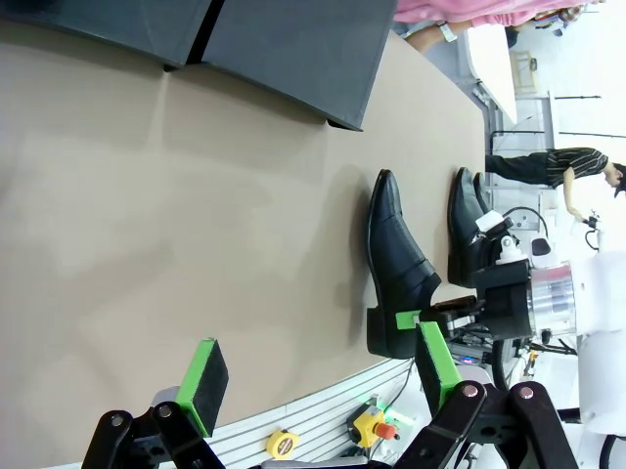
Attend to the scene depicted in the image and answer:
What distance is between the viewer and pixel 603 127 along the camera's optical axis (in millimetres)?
2950

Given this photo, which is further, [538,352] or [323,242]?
[538,352]

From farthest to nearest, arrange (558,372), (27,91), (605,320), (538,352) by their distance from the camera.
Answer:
(538,352) → (558,372) → (605,320) → (27,91)

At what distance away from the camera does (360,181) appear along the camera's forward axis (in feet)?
1.68

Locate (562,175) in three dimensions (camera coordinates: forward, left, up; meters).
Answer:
(2.638, -2.247, 0.590)

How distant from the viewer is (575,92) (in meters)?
3.16

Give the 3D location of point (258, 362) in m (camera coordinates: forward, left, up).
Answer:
(0.400, 0.066, -0.144)

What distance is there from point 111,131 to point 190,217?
111mm

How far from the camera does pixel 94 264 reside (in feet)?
0.86

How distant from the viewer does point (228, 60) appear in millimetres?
267

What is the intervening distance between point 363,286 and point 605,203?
373.6cm

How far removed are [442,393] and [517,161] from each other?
11.645ft

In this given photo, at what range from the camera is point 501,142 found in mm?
3922

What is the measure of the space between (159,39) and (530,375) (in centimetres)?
324.2

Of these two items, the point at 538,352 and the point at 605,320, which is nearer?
the point at 605,320

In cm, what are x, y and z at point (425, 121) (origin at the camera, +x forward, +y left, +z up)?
(65.3, -21.9, 23.5)

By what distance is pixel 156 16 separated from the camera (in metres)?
0.21

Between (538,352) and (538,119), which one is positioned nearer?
(538,352)

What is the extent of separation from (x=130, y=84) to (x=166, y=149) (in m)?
0.07

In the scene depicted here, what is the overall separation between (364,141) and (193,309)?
0.34 m

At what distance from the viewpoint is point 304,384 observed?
1.504ft

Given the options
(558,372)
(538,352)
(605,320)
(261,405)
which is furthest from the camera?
(538,352)

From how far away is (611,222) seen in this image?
9.010ft
